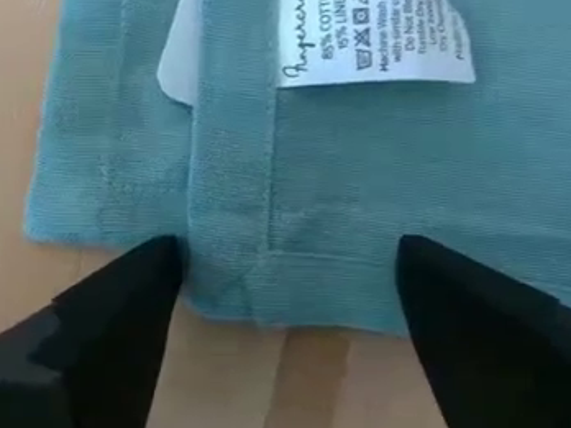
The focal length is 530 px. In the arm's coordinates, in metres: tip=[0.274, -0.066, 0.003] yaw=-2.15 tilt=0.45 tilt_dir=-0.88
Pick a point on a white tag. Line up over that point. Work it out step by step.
White tag: at (373, 28)
Where the gripper would land: (286, 258)
Error right in the picture ≈ 0.017 m
Error up in the picture ≈ 0.047 m
Picture right, in the arm's axes = (cos(yaw), sin(yaw)) = (cos(-2.15), sin(-2.15)) = (-0.547, -0.837)
Picture up, in the arm's axes = (-sin(yaw), cos(yaw)) = (0.837, -0.547)
Move = error right × picture right + error up × picture up = 0.017 × (-0.547, -0.837) + 0.047 × (0.837, -0.547) = (0.030, -0.040) m
New position = tip + move = (0.274, -0.066) + (0.030, -0.040) = (0.304, -0.106) m
Distance to move = √(0.030² + (-0.040)²) = 0.050 m
Lined up before the move (within 0.02 m)? 0.050 ≥ 0.02, so no
